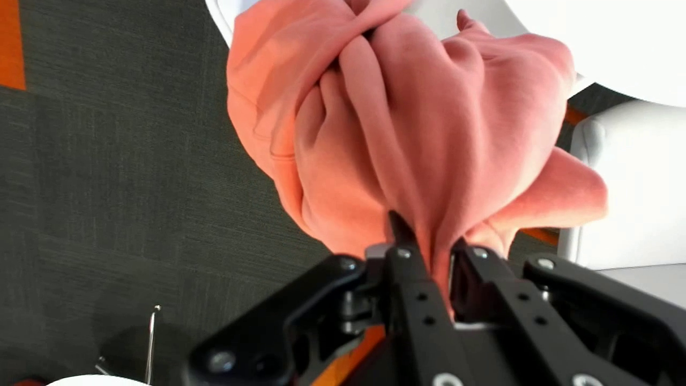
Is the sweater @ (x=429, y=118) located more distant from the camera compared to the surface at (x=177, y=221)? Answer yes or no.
No.

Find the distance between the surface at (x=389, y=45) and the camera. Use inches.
It's roughly 7.7 inches from the lens.

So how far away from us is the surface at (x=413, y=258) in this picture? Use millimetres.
126 millimetres or so.

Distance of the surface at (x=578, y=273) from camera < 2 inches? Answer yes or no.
No.

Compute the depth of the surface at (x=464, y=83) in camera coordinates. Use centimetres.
That's 17.9 centimetres.

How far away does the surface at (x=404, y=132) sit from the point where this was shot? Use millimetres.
Looks like 177 millimetres.

